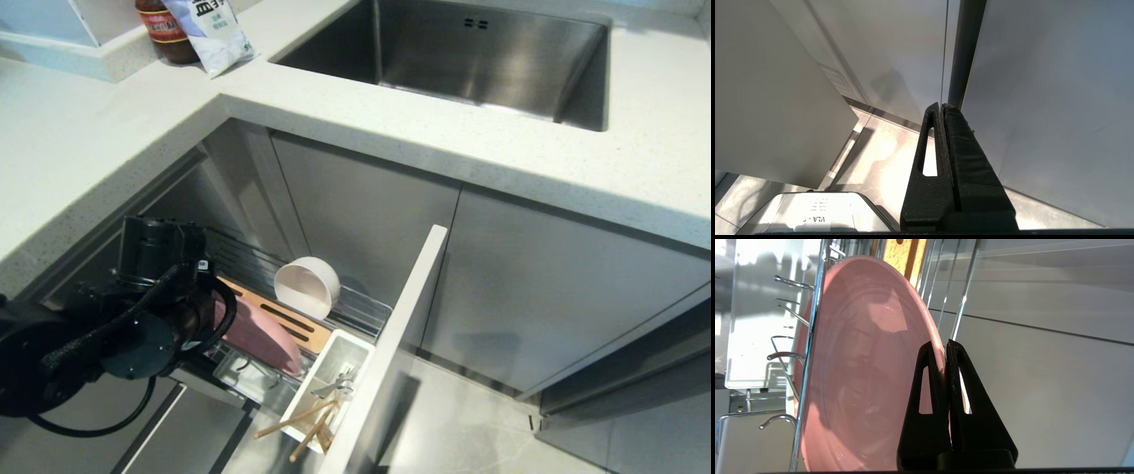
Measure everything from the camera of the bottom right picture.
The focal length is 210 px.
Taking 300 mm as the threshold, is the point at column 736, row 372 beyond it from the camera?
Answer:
Yes
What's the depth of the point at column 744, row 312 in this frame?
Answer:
432 mm
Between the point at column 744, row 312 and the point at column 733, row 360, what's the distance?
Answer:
104 mm
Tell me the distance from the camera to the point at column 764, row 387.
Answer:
478 mm
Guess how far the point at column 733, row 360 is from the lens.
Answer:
439 mm
